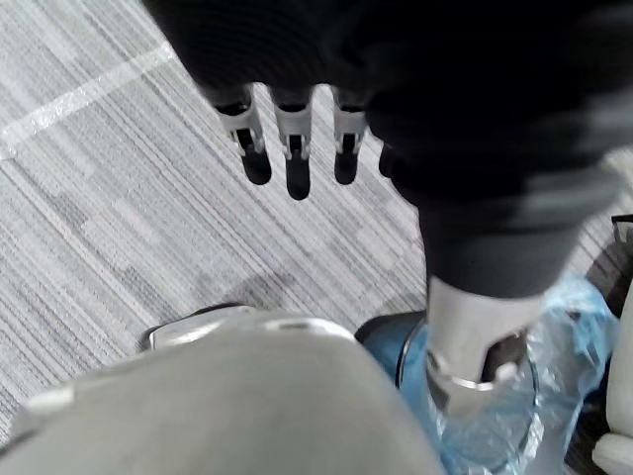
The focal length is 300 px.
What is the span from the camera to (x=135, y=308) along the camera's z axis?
1.637 ft

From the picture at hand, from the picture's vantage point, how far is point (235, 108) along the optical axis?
119mm

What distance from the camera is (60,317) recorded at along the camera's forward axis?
46.8 cm

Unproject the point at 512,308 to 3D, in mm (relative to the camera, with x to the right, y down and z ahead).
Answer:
(38, 13, 61)

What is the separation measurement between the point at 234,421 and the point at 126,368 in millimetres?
82

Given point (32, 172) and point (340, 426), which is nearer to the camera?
point (340, 426)

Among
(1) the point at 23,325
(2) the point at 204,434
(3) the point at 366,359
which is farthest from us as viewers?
(1) the point at 23,325

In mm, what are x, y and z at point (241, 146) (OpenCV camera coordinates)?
(-42, -50, 151)

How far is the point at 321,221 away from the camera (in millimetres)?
626

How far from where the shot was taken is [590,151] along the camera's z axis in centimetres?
4.3

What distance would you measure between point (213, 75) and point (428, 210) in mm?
63

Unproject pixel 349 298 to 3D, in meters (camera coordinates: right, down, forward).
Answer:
(0.049, 0.107, 0.609)

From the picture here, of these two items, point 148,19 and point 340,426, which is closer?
point 340,426

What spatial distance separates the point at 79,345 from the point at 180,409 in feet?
1.552

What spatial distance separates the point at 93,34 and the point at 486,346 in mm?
821

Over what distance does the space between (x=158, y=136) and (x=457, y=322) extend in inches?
25.51

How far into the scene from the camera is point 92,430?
0.421 feet

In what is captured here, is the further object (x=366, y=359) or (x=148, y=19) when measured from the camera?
(x=148, y=19)

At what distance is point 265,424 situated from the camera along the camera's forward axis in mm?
123

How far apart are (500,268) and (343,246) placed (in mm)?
572

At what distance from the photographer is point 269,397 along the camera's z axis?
13.1cm

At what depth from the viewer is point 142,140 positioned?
1.829ft

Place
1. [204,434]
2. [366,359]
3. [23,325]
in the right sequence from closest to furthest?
1. [204,434]
2. [366,359]
3. [23,325]
